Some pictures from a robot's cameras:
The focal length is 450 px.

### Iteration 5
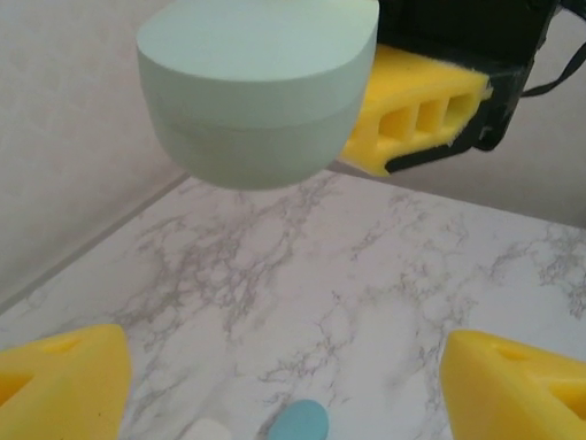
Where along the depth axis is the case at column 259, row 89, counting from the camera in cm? Around 6.5 cm.
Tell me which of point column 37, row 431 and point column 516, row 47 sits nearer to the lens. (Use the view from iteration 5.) Going with point column 37, row 431.
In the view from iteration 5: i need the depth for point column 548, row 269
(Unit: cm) It's roughly 56.8 cm from the lens.

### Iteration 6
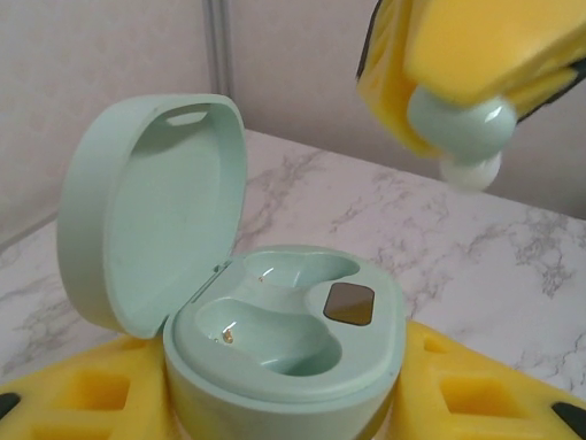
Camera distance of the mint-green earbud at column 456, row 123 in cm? 8.6 cm.

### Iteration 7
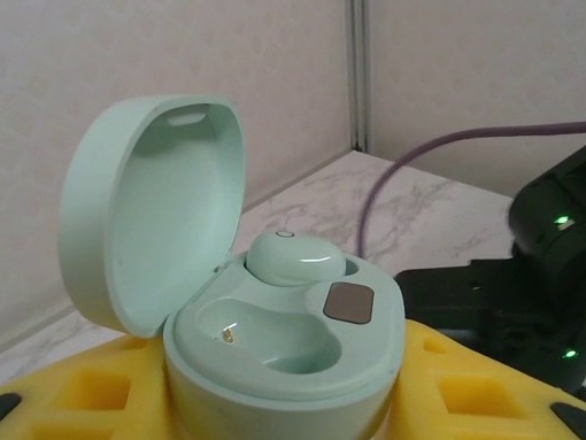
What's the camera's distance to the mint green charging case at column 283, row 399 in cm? Around 5.8 cm.
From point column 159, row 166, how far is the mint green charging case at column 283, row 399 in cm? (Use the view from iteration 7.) I get 4.9 cm.
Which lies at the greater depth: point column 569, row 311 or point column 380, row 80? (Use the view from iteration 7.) That's point column 380, row 80.
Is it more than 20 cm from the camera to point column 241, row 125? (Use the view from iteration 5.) nope
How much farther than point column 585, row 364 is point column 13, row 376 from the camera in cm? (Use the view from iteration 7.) Around 27.3 cm deeper.
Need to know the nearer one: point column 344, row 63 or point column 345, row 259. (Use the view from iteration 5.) Going with point column 344, row 63.
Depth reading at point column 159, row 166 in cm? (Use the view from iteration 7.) I'd say 8.4 cm.
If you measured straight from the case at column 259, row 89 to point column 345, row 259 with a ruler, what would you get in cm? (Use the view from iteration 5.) Approximately 54.4 cm.
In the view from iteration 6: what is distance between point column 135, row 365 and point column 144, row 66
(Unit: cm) Estimated: 73.1 cm.
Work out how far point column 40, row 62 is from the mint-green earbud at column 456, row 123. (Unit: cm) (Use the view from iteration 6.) roughly 61.8 cm
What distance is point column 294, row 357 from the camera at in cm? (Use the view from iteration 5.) Depth: 47.3 cm.
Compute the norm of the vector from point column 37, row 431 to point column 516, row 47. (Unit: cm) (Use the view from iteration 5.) Roughly 15.1 cm.
